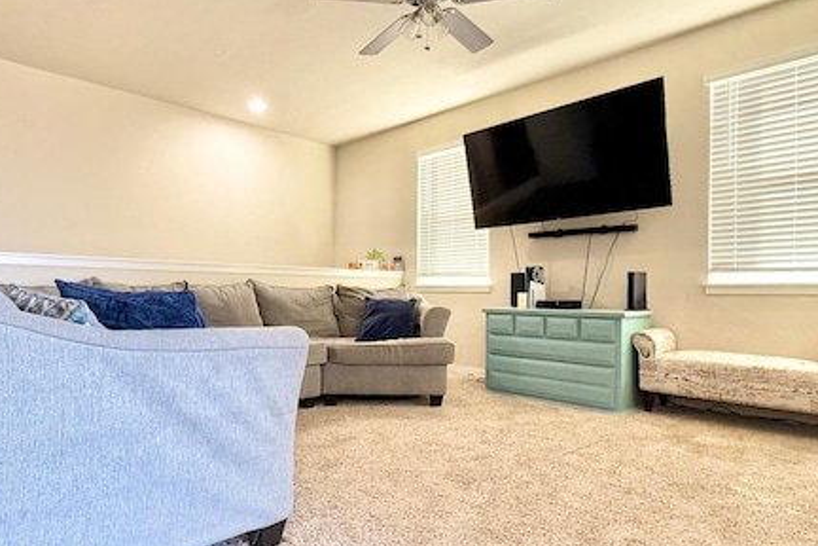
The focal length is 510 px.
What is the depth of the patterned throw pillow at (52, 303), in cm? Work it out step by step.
Endpoints: (4, 294), (96, 317)
Actual span ≈ 25.2 cm
Span in pixels = √((96 - 4)² + (317 - 294)²) = 95 px
Distance = focal length · actual span / span in pixels = 510 · 25.2 / 95 = 135.3 cm
